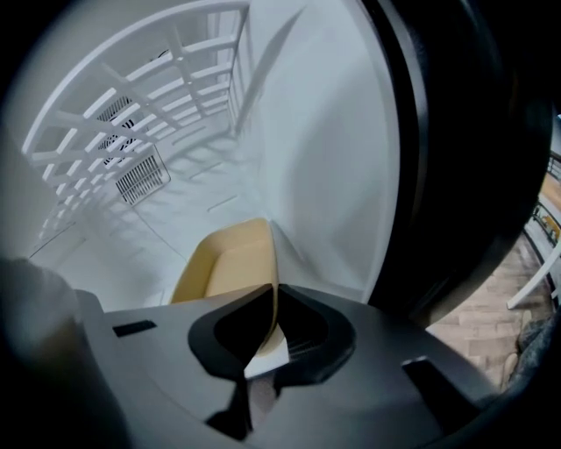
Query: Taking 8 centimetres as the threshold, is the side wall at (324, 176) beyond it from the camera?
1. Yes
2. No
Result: 2
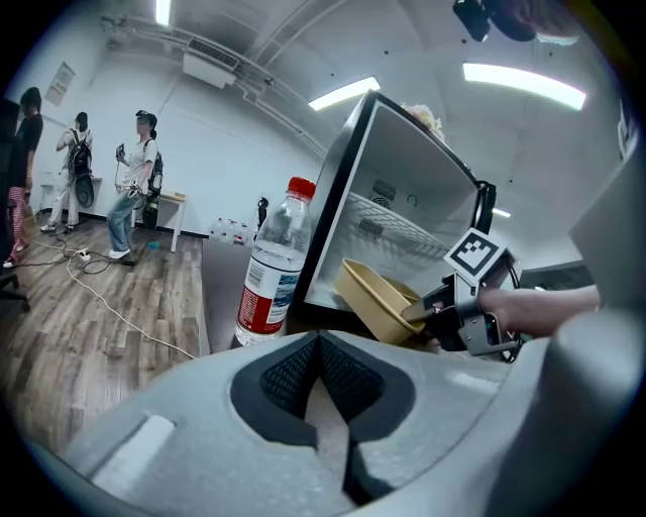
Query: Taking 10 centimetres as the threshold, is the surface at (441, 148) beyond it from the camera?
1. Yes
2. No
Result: 1
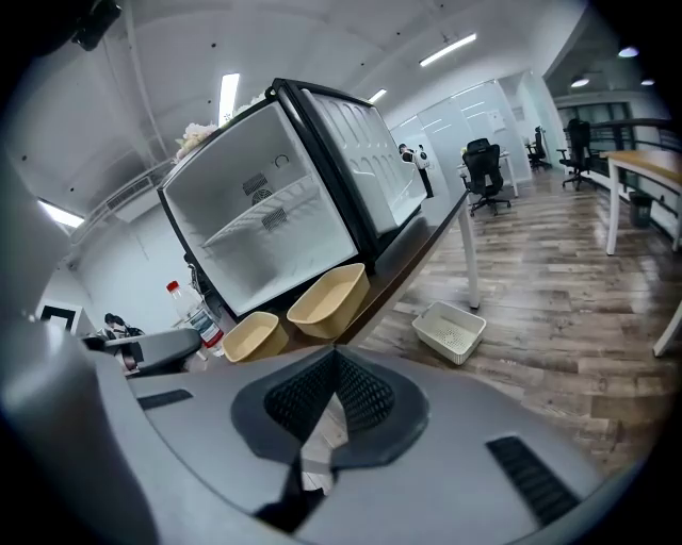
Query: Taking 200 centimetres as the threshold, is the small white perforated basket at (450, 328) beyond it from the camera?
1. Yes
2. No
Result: 2
